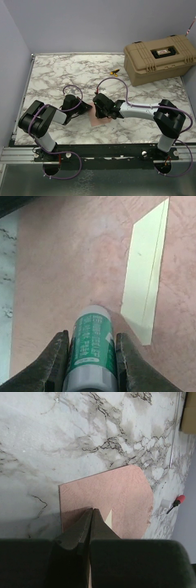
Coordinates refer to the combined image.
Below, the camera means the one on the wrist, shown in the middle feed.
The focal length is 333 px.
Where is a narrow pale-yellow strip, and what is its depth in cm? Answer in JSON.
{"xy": [145, 270], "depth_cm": 16.3}
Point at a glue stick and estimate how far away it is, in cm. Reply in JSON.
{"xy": [90, 355], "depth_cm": 12.0}
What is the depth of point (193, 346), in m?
0.168
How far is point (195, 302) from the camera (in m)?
0.162
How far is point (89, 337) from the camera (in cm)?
13.3
